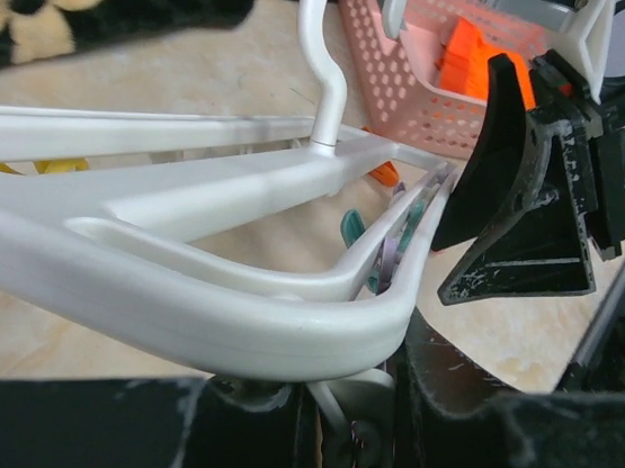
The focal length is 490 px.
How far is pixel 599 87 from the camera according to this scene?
19.9cm

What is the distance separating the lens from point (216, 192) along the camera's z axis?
0.420 feet

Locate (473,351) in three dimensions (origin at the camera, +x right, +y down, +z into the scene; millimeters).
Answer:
(127, 93, 374)

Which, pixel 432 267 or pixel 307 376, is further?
pixel 432 267

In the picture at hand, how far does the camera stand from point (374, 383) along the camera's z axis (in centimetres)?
8.1

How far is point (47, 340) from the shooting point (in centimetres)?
25.8

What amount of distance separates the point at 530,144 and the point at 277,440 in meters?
0.18

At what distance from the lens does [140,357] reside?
0.27m

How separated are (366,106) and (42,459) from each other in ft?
1.48

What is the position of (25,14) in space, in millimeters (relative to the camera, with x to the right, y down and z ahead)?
(-166, -128, 296)

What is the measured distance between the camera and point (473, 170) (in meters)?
0.28

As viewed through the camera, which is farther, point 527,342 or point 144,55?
point 527,342

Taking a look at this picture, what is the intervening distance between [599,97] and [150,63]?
1.005 feet

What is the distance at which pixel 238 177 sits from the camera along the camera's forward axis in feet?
0.47

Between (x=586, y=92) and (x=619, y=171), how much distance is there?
3.9 centimetres

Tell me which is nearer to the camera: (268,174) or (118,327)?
(118,327)

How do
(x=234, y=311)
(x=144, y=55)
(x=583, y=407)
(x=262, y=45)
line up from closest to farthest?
(x=583, y=407)
(x=234, y=311)
(x=144, y=55)
(x=262, y=45)

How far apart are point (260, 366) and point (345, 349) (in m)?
0.01

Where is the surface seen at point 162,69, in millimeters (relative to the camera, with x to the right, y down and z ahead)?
(-111, -124, 375)

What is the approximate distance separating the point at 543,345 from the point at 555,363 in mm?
18

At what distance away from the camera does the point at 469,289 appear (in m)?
0.26

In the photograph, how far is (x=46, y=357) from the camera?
0.25 m

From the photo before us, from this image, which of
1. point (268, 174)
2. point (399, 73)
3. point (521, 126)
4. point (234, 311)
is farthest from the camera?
point (399, 73)
